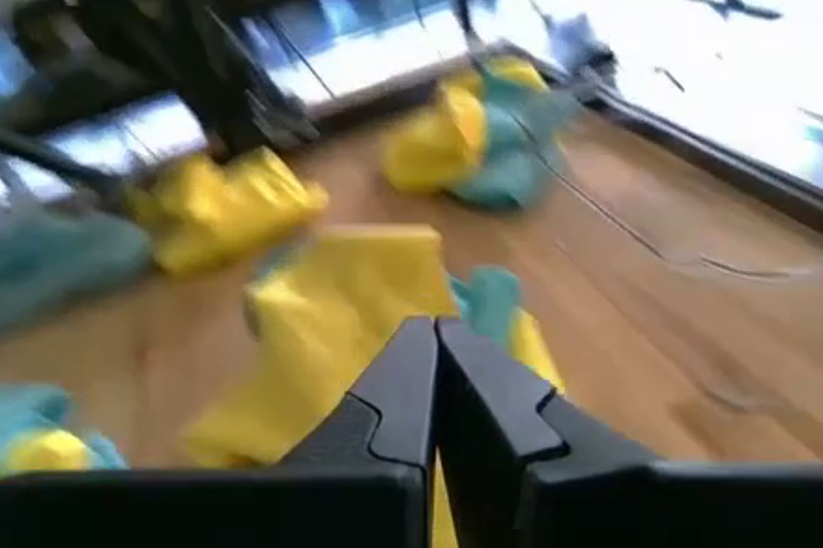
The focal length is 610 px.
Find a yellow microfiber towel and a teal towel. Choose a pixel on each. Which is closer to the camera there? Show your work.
Yellow microfiber towel: at (363, 277), depth ≈ 38.0 cm
Teal towel: at (64, 257), depth ≈ 56.3 cm
Comparison: 38.0 < 56.3
Answer: yellow microfiber towel
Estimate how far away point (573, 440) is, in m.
0.06
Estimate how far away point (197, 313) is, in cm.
53.0
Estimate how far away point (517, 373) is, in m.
0.08
